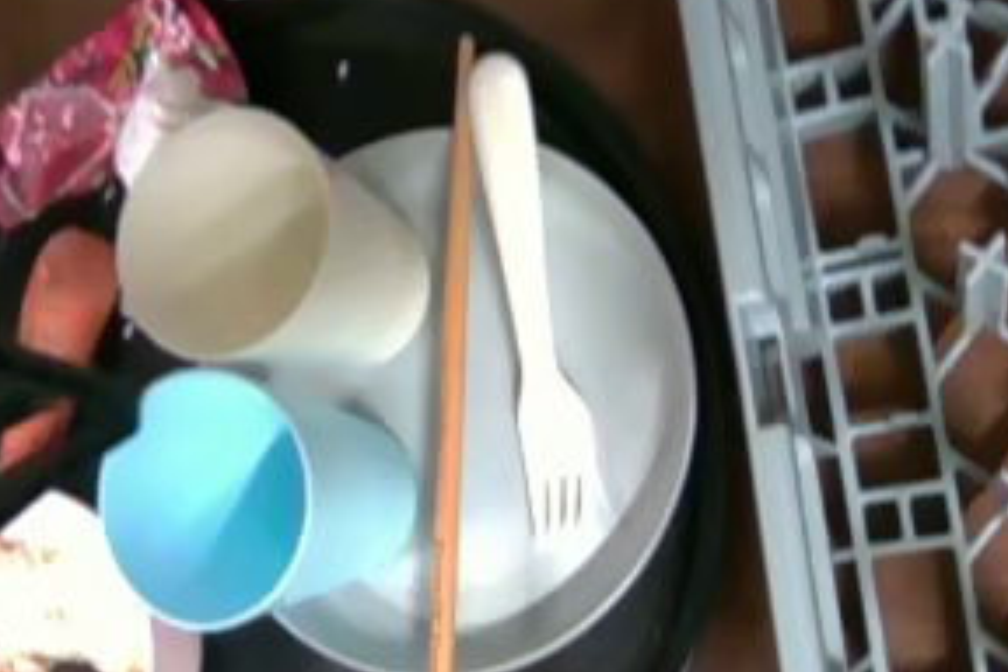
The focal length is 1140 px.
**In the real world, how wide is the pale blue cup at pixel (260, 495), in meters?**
0.093

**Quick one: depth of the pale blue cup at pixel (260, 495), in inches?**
14.4

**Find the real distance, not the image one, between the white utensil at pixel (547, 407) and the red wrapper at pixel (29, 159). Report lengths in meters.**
0.247

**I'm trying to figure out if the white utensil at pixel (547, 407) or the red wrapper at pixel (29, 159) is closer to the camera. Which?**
white utensil

